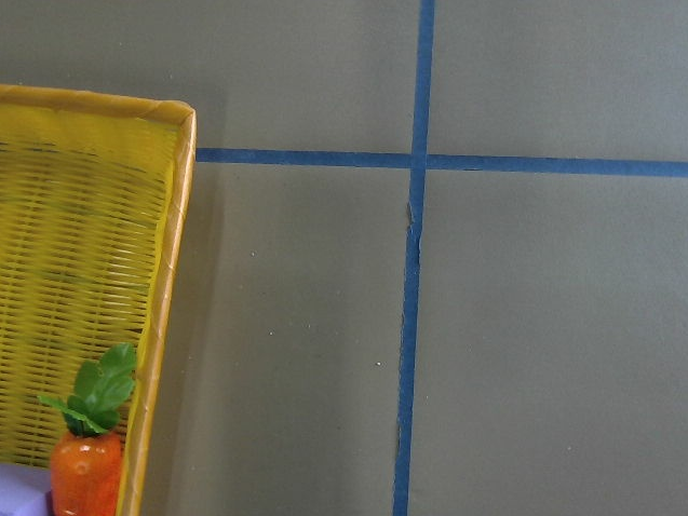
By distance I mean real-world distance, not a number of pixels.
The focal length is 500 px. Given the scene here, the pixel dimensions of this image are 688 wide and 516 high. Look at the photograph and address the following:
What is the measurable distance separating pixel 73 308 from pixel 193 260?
91 millimetres

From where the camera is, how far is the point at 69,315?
356mm

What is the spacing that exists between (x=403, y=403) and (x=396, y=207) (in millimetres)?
135

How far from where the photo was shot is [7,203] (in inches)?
14.22

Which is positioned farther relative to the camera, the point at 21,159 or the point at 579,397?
the point at 21,159

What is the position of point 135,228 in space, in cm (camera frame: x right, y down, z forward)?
(-14.8, -2.1, 35.4)

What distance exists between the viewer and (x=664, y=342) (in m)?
0.328

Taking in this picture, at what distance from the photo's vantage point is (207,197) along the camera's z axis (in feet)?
1.170

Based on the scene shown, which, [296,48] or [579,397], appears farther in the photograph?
[296,48]

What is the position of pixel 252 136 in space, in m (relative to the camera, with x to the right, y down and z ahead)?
(-0.065, -0.086, 0.355)

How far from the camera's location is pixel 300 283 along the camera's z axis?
350mm

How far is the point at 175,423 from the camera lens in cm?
35.6

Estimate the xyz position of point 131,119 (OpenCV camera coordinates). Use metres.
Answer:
(-0.128, -0.084, 0.302)

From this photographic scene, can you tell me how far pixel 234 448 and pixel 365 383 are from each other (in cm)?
10.3

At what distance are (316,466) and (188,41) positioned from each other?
316 millimetres

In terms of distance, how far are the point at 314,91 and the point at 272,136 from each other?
0.143ft

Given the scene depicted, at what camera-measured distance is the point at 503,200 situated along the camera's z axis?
33.9 cm

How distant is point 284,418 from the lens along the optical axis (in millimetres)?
349

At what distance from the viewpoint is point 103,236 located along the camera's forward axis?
0.356 metres

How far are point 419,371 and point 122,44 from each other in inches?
12.55

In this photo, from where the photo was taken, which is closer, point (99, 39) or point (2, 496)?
point (2, 496)
